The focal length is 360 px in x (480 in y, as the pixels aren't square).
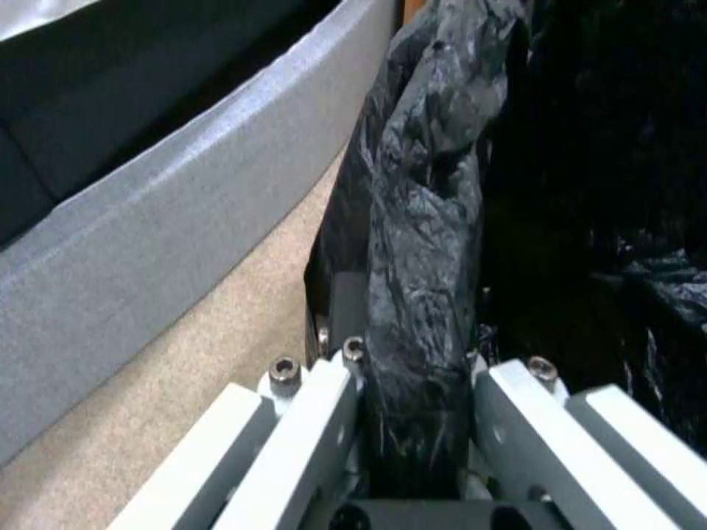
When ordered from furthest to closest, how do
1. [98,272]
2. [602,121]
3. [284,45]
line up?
[284,45] > [98,272] > [602,121]

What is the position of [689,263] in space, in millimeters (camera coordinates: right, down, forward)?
(190, 0, 201)

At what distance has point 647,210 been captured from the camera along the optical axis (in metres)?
0.202

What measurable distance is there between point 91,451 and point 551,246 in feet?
1.735

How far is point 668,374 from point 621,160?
94 mm

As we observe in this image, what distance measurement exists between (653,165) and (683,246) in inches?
1.66

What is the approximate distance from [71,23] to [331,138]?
1.325ft

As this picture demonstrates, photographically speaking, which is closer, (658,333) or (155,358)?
(658,333)

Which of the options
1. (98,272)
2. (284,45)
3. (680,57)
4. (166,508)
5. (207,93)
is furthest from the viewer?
(284,45)

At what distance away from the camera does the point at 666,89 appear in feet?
0.556

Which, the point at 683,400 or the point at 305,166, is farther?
the point at 305,166

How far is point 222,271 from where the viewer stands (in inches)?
21.86

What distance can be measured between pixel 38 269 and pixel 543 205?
1.497 ft

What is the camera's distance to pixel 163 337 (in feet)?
1.695

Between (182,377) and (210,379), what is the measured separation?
41 millimetres

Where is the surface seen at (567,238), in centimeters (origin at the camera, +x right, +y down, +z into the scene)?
(13.6, -1.2, 22.7)

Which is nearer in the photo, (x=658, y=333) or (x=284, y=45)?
(x=658, y=333)

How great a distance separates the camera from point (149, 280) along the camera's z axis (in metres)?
0.462

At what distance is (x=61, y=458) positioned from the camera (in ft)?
1.427

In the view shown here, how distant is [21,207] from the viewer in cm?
34.6

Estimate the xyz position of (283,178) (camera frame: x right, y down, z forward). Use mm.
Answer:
(-113, -104, 584)

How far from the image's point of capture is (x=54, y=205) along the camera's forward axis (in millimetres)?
373

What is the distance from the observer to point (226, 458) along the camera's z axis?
0.073m
